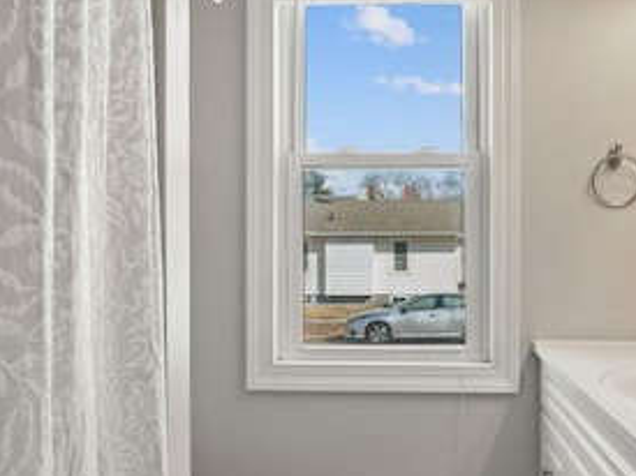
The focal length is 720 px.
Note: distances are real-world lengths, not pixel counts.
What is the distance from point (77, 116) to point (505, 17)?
1.75 metres

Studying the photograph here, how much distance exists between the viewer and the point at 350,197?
7.75ft

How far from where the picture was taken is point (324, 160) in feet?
7.71

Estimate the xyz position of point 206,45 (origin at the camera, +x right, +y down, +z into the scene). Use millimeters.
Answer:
(-337, -605, 2338)

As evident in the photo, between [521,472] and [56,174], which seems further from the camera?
[521,472]

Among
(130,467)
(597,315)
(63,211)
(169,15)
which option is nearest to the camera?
(63,211)

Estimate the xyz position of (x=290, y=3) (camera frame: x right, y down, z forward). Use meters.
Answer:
(-0.08, -0.75, 2.36)

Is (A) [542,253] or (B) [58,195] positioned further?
(A) [542,253]

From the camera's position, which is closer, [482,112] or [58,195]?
[58,195]

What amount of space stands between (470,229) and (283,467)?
96 cm

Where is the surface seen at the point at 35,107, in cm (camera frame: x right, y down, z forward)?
(-22, -10, 62)

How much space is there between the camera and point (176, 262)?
114cm

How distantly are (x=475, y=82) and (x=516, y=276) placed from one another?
65 cm

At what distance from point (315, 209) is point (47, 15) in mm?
1758

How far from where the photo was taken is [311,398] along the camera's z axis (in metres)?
2.27

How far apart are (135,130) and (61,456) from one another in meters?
0.42

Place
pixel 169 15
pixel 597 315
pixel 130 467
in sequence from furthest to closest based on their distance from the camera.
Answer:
pixel 597 315
pixel 169 15
pixel 130 467

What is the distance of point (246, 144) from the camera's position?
2.30 meters

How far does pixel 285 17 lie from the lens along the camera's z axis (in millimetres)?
2385

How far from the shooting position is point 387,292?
235 cm

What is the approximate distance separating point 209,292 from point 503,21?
125 centimetres

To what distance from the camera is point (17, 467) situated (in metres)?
0.58

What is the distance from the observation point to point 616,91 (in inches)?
84.0
